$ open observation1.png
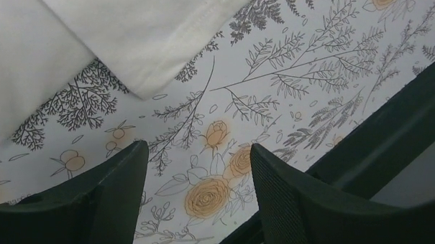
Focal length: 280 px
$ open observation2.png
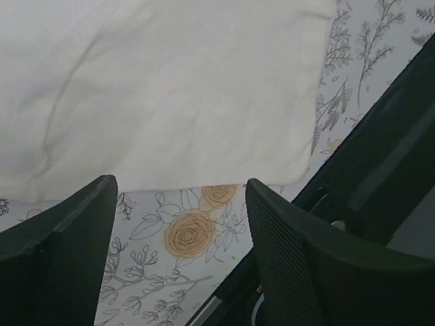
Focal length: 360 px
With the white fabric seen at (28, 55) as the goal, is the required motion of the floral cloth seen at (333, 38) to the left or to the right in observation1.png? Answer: Left
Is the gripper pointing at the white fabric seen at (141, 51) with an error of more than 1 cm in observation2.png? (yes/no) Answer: Yes
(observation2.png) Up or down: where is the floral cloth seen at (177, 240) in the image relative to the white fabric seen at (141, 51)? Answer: Down
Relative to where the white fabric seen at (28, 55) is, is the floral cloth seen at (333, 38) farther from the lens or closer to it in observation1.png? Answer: Farther
